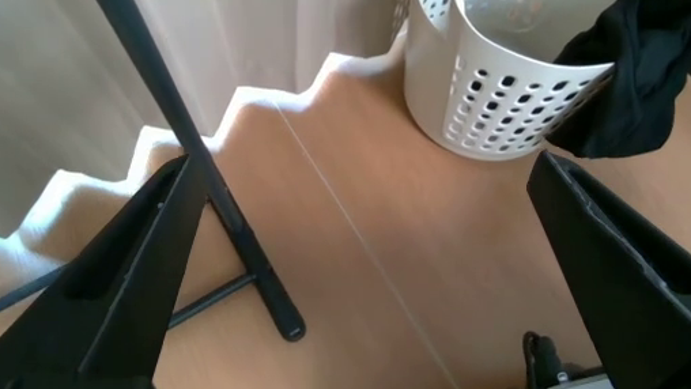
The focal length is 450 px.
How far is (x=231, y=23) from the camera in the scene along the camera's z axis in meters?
0.72

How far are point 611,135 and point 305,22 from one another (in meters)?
0.49

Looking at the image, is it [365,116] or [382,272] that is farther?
[365,116]

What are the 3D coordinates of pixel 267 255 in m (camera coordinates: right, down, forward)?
(-0.135, 0.103, 0.770)

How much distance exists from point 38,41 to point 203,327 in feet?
1.52

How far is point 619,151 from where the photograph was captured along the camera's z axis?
0.65m

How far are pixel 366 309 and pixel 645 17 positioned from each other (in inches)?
22.74

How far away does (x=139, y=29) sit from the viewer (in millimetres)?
321

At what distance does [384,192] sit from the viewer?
2.717ft

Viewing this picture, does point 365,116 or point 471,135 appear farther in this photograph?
point 365,116

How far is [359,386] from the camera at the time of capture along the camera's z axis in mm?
693

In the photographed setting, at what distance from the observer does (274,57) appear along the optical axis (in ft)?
2.56

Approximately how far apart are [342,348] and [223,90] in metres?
0.49

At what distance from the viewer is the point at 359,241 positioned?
0.79 meters

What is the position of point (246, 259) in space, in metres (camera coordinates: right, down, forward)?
(-0.162, 0.105, 0.735)

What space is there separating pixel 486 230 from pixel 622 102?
31.2 centimetres

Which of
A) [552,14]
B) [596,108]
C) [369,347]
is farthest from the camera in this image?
[552,14]

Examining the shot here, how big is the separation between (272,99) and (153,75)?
53.5cm

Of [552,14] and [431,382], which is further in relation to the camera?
[552,14]

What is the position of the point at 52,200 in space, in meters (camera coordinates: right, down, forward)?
(-0.521, 0.011, 0.781)

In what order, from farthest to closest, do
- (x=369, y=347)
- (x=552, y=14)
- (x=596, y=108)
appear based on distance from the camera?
1. (x=552, y=14)
2. (x=369, y=347)
3. (x=596, y=108)

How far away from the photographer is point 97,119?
675 mm

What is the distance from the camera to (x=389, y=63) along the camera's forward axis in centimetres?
92.9
